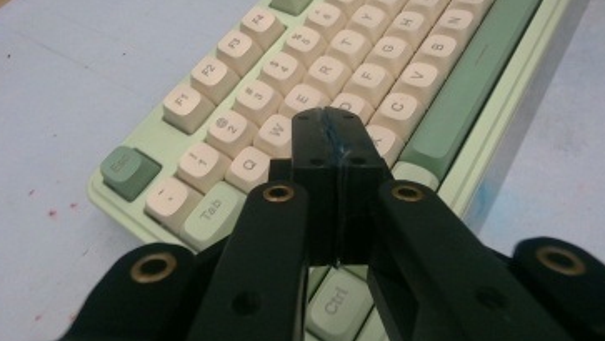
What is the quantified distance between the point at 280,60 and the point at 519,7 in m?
0.112

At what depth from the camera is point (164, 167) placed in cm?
15.6

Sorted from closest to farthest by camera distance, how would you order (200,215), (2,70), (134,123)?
(200,215) → (134,123) → (2,70)

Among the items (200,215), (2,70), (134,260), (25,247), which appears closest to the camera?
(134,260)

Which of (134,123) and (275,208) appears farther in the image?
(134,123)

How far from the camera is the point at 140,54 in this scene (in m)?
0.246

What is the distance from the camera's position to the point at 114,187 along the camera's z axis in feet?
0.492

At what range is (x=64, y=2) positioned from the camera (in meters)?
0.302

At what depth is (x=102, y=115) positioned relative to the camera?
223mm

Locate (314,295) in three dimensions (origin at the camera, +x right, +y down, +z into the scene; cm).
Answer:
(0.4, 4.1, 12.0)

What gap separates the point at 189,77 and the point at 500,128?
5.45 inches

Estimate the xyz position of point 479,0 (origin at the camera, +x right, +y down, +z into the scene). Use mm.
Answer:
(83, -80, 167)

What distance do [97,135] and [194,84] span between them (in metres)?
0.089

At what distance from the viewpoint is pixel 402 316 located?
0.070 meters

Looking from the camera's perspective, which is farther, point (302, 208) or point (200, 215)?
point (200, 215)

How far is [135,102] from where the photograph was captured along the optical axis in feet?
0.730

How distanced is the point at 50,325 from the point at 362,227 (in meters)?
0.156

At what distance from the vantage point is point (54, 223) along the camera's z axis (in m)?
0.188

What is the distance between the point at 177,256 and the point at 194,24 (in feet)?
0.754

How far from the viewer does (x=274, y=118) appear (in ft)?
0.502

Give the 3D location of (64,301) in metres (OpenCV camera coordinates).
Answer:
(-0.108, 0.060, 0.164)

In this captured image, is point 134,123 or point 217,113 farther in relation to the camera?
point 134,123

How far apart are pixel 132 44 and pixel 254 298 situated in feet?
0.838
